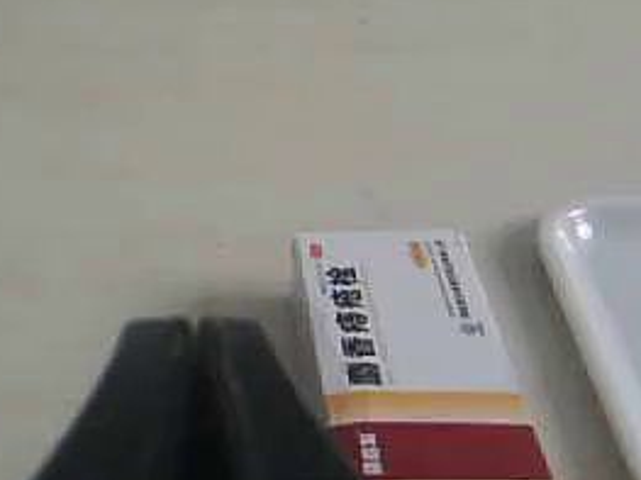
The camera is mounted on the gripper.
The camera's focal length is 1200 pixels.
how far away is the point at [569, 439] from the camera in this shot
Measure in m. It's about 0.404 m away.
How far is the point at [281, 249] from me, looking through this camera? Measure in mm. 478 mm.
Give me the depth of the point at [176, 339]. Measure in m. It's about 0.111 m away.
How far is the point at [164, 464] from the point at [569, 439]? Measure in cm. Approximately 32.9 cm.
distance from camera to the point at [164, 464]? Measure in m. 0.090 m.
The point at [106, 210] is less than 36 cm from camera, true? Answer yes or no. no
